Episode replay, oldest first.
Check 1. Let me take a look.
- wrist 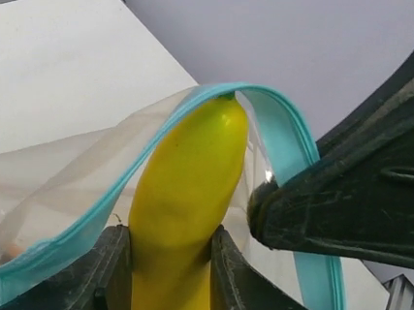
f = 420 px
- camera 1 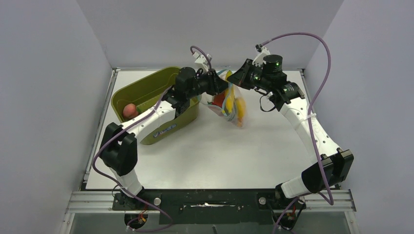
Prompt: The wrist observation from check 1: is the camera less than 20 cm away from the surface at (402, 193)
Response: Yep

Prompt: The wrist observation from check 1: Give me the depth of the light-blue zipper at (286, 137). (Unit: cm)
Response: 12.4 cm

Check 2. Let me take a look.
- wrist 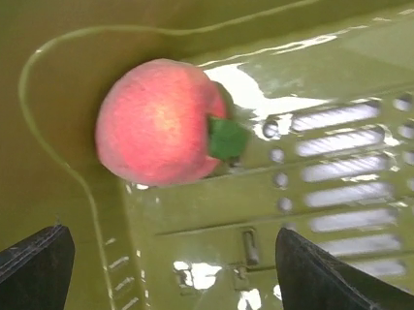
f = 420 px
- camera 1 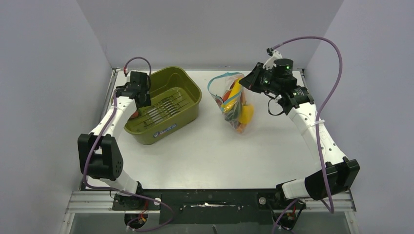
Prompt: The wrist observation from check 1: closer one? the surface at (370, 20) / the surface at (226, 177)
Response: The surface at (226, 177)

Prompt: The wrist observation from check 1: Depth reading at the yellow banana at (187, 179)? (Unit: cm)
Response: 12.3 cm

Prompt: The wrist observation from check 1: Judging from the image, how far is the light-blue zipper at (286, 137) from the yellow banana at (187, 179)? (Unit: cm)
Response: 3.1 cm

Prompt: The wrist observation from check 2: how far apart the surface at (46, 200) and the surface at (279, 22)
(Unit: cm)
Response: 15.7 cm

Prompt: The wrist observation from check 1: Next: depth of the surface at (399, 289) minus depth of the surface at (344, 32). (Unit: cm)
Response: 11.7 cm

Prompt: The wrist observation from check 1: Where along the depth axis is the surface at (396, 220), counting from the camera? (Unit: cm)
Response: 10.9 cm

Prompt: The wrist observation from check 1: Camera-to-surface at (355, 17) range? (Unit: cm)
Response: 57.8 cm

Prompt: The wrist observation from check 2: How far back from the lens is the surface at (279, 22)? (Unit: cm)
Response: 23.7 cm

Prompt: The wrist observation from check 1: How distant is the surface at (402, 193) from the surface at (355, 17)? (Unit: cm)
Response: 52.7 cm

